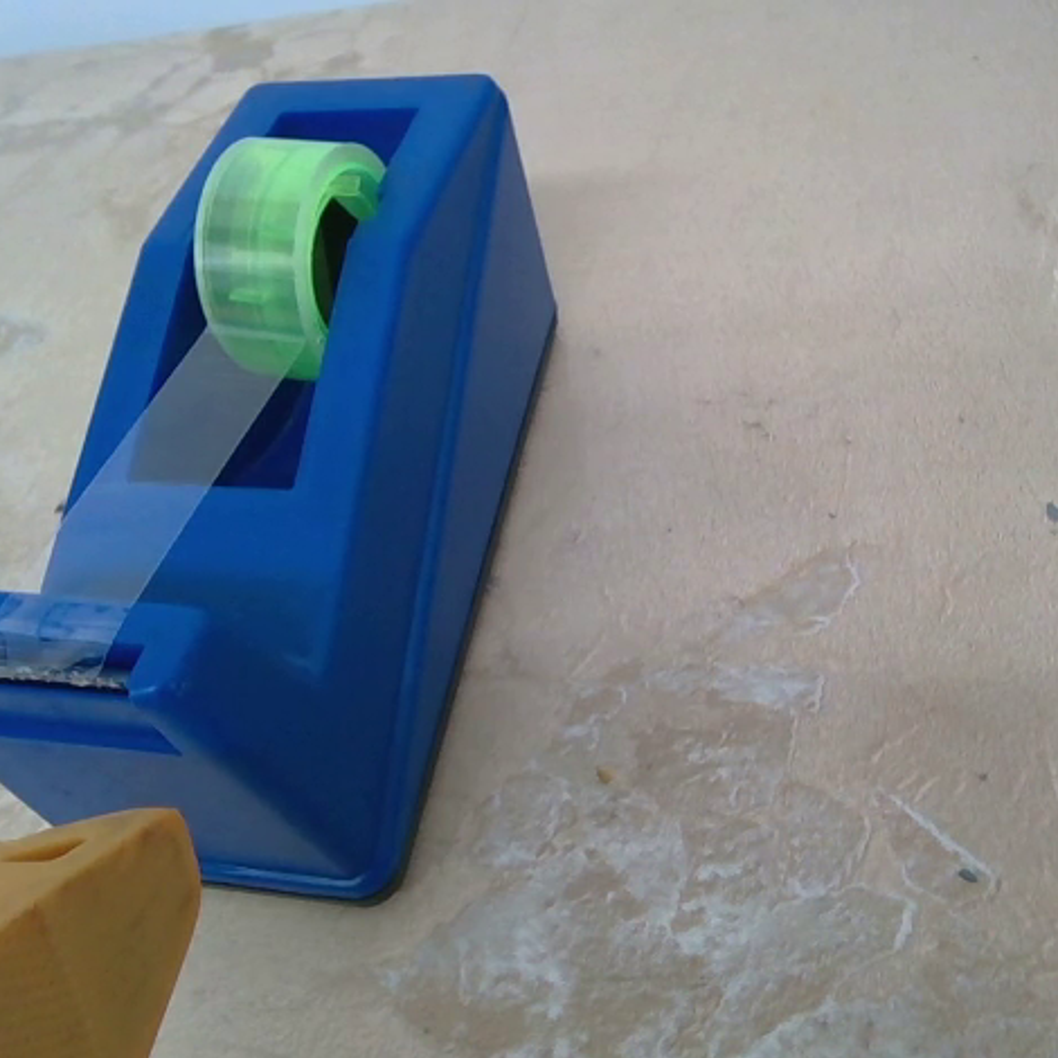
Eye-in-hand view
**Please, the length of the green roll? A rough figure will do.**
It's about 40mm long.

